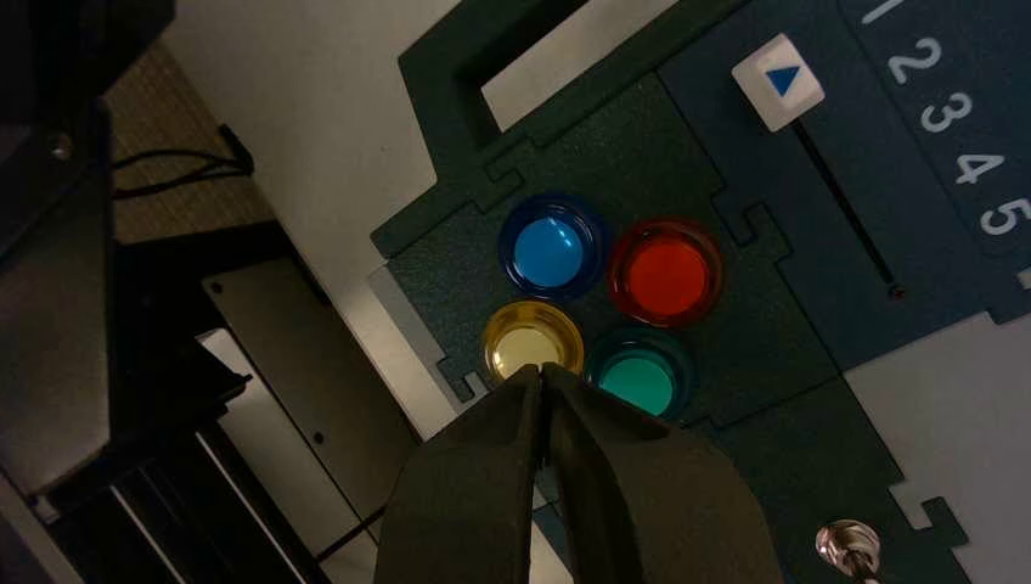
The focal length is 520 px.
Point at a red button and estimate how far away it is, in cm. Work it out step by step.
Pixel: (664, 271)
Edge pixels: (608, 272), (721, 272)
Apparent size = 721 - 608 = 113 px
Actual size ≈ 3.0 cm
Distance from the camera = focal length * actual size / apparent size = 520 * 3.0 / 113 = 13.8 cm
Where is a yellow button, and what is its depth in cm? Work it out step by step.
Pixel: (533, 338)
Edge pixels: (482, 341), (580, 333)
Apparent size = sqrt((580 - 482)^2 + (341 - 333)^2) = 98 px
Actual size ≈ 3.1 cm
Distance from the camera = focal length * actual size / apparent size = 520 * 3.1 / 98 = 16.4 cm
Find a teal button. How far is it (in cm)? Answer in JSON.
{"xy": [637, 381], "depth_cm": 15.0}
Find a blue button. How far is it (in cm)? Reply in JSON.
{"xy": [550, 250], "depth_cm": 14.8}
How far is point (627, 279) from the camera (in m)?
0.145
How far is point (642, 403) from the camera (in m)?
0.151
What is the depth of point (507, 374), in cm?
16.2
